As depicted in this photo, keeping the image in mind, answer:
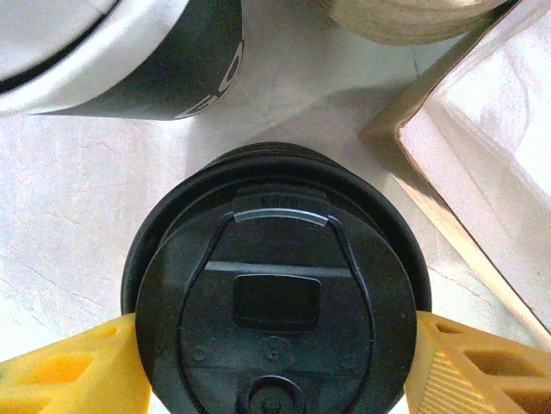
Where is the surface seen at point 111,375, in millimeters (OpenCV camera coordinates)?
(-33, 34, 69)

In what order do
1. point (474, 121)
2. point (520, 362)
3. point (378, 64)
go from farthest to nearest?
point (378, 64) → point (474, 121) → point (520, 362)

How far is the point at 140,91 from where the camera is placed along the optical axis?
75 millimetres

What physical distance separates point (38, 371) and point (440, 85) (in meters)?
0.136

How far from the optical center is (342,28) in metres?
0.146

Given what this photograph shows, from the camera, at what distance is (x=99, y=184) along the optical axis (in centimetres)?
16.3

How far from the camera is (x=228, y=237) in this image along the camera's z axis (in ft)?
0.255

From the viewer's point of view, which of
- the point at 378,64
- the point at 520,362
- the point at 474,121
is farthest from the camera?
the point at 378,64

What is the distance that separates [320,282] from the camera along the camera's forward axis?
0.079 m

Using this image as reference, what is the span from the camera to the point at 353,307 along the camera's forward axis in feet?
0.264

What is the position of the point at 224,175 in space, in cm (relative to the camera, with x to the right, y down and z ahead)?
(-1.2, -0.9, 8.9)

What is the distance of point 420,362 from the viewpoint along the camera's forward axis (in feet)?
0.264

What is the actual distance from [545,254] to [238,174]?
0.114m

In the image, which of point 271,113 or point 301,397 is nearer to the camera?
point 301,397

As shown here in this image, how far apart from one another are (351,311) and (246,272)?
2.7 cm

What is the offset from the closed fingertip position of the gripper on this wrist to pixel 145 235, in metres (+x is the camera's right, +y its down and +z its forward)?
(-0.036, -0.027, 0.000)

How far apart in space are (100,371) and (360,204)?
0.232ft

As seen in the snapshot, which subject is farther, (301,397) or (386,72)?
(386,72)

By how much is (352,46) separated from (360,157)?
0.048m

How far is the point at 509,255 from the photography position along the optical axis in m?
0.128

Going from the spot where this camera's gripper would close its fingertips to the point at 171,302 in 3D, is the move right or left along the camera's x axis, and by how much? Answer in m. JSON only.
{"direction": "left", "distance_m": 0.026}

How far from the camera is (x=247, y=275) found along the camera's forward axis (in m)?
0.079

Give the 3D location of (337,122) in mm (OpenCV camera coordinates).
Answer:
(29, -38, 151)

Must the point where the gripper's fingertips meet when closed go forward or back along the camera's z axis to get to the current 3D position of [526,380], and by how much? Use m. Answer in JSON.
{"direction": "back", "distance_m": 0.034}

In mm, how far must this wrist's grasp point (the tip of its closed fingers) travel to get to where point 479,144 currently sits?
88

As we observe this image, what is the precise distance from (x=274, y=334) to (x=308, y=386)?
1.6 centimetres

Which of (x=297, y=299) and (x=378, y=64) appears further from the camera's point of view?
(x=378, y=64)
